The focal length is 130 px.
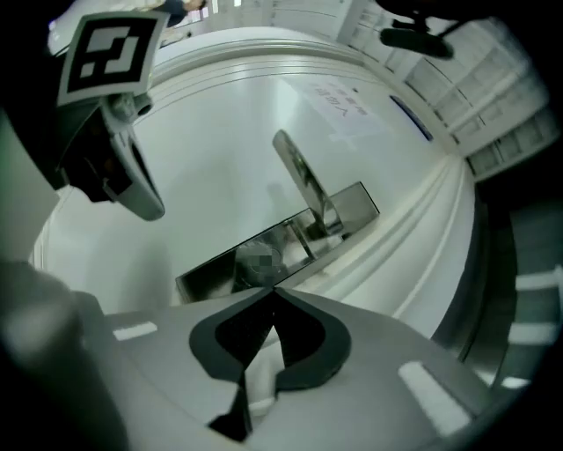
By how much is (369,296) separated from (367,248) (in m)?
0.06

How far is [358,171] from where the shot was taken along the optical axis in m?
0.22

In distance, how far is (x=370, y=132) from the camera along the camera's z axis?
255mm

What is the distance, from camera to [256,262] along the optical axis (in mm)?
157

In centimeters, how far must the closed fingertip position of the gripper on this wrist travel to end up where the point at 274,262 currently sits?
5.2

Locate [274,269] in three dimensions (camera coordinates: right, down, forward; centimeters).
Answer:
(-0.7, 5.6, 15.7)

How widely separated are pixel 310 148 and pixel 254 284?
23.9cm

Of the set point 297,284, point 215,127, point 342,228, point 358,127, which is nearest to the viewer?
point 342,228

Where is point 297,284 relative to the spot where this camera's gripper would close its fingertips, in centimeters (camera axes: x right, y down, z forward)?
(2.9, 2.2, 4.9)

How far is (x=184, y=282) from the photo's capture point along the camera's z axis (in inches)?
5.69

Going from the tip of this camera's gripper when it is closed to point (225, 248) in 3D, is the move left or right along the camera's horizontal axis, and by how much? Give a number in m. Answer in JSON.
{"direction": "left", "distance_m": 0.066}

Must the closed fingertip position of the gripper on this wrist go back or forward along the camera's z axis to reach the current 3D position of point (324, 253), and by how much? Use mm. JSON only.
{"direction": "forward", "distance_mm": 59}

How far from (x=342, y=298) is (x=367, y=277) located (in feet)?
0.14

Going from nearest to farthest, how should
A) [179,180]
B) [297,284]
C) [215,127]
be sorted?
[297,284], [179,180], [215,127]

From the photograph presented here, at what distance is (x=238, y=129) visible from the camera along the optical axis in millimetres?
215

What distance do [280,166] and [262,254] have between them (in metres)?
0.14

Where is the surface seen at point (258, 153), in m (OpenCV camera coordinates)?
(-0.037, -0.117, 0.206)

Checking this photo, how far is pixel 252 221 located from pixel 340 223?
11.3cm

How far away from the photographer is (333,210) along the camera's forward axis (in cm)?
12.4

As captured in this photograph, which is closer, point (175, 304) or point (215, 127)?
point (175, 304)

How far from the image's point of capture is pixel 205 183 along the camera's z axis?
0.19 meters

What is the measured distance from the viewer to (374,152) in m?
0.24

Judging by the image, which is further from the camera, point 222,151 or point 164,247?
point 222,151

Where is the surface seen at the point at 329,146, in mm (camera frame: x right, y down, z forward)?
(95, -148, 226)

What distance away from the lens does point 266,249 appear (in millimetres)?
162

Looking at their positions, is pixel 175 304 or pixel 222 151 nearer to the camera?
pixel 175 304

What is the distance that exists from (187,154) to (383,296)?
369mm
